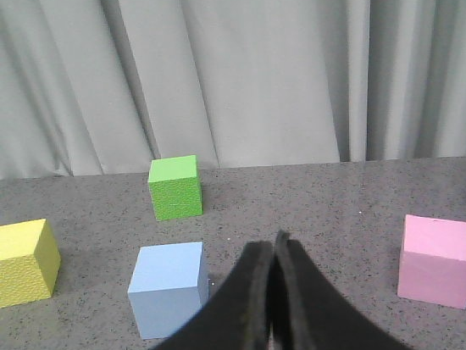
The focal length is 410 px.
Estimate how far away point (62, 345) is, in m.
0.389
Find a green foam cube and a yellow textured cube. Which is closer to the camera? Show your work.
Green foam cube: at (174, 180), depth ≈ 52.6 cm
Yellow textured cube: at (29, 250), depth ≈ 41.6 cm
Depths: 41.6 < 52.6
Answer: yellow textured cube
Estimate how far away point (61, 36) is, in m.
0.563
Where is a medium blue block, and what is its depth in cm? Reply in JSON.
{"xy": [168, 290], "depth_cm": 36.1}
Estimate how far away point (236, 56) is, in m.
0.604
